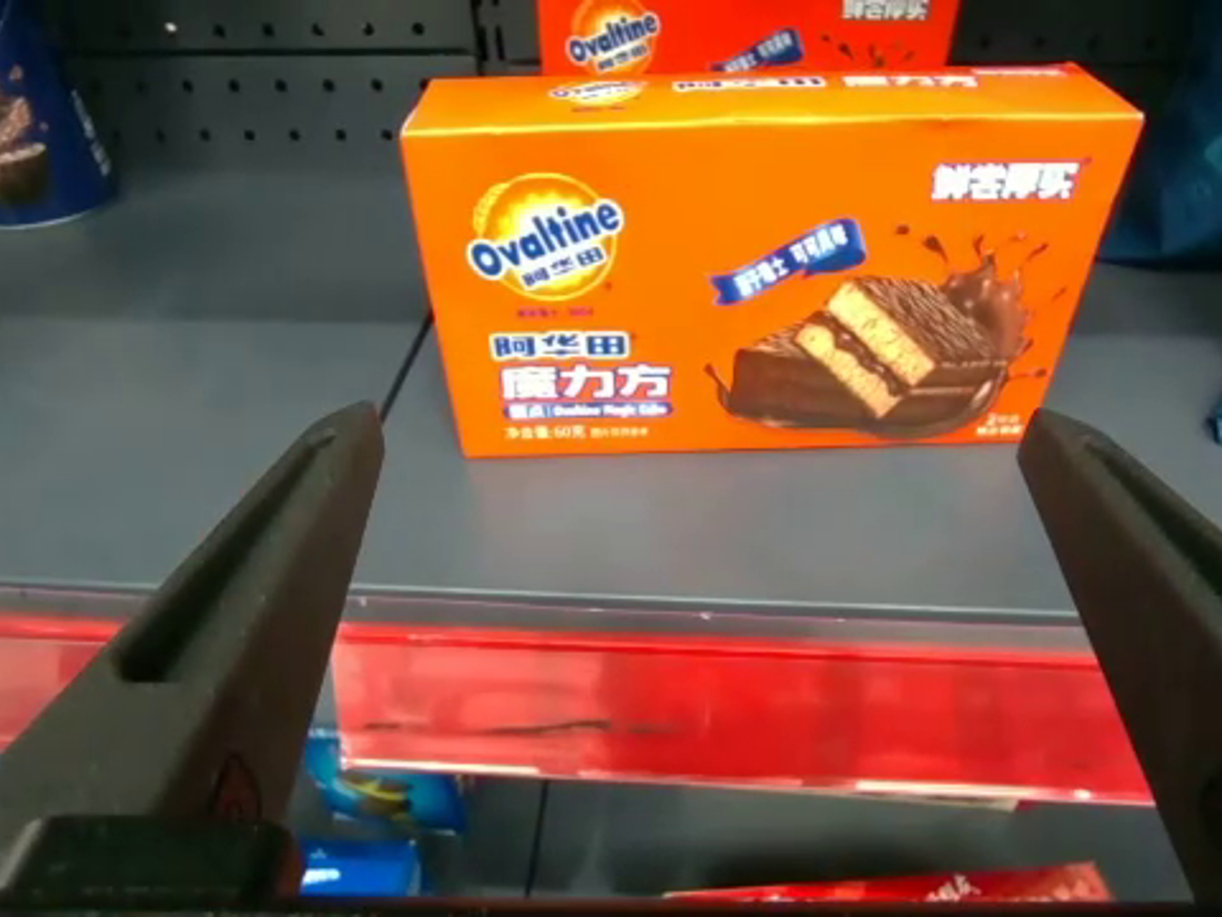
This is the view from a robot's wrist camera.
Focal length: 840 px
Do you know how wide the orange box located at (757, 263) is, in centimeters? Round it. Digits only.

12

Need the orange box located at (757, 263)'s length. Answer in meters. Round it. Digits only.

0.20

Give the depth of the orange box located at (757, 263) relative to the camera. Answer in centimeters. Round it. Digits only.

25

